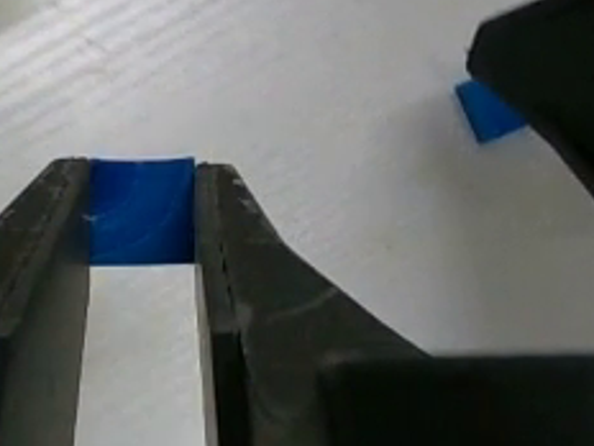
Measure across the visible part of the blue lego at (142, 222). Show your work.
True size ≈ 1.5 cm
Opposite edges: (142, 162), (142, 262)
Size in pixels = 262 - 162 = 100 px
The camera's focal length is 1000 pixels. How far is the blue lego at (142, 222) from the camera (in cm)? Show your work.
Distance = focal length · true size / size in pixels = 1000 · 1.5 / 100 = 15.0 cm
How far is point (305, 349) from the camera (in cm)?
8.0
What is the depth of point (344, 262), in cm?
23.0
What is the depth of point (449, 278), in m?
0.23
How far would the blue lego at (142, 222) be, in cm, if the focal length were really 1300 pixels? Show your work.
Distance = focal length · true size / size in pixels = 1300 · 1.5 / 100 = 19.5 cm
